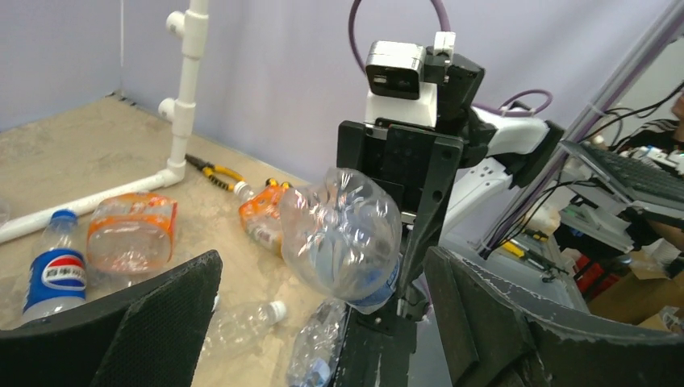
The bottle @ (56, 294) sits on which side of the fingers, left or right? Tell me briefly.
The answer is left.
Would you say the white cap @ (278, 306) is less than 10 inches from the gripper's fingertips?
Nope
How far forward along the gripper's axis does the bottle @ (56, 294) sit relative to the gripper's fingertips (inches)? Tell me briefly.
Something like 3.9 inches.
